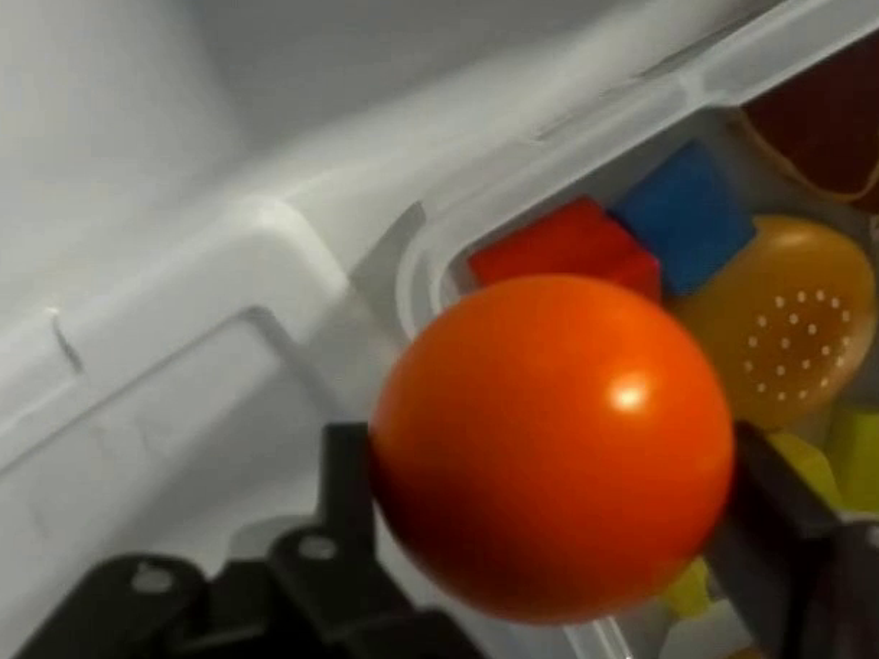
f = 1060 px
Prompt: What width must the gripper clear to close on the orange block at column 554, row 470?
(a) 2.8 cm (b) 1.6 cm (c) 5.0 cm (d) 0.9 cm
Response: (c)

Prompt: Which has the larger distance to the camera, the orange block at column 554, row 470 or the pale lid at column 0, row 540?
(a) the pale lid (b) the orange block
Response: (a)

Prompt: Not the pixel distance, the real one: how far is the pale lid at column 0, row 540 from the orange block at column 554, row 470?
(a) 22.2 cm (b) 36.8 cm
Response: (a)

